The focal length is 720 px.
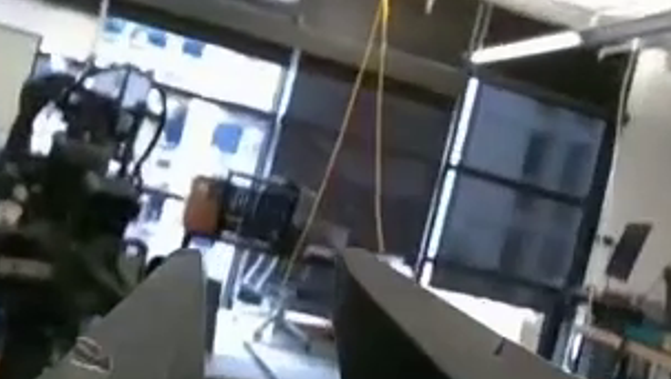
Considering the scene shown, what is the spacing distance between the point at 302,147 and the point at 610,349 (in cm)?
216.3

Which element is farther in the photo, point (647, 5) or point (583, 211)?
point (583, 211)

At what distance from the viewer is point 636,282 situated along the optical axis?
4.541 metres

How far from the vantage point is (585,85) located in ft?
17.805

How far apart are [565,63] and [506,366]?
5613 mm

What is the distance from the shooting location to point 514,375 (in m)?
0.073

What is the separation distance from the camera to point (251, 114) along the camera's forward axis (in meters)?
4.812

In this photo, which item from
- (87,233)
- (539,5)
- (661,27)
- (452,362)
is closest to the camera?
(452,362)

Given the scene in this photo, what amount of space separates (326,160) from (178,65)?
1192 millimetres

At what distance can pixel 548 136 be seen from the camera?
5388 millimetres

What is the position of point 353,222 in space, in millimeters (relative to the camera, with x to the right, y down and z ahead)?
(99, 223, 5047)

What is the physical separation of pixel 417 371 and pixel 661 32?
4.871m

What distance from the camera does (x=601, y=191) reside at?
5373mm

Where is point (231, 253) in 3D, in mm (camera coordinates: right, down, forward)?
(-664, 401, 4505)

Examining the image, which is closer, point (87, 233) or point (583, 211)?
point (87, 233)

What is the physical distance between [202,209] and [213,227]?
128mm

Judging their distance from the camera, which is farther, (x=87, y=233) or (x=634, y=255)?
(x=634, y=255)

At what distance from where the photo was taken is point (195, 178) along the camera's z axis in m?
4.326

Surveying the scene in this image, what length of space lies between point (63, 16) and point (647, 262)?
402.7 centimetres

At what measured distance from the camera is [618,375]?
405.5cm

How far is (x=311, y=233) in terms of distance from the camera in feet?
15.964

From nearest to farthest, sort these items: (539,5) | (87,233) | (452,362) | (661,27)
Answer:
1. (452,362)
2. (87,233)
3. (661,27)
4. (539,5)

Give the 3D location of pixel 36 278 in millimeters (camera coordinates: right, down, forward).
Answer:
(-240, 72, 553)
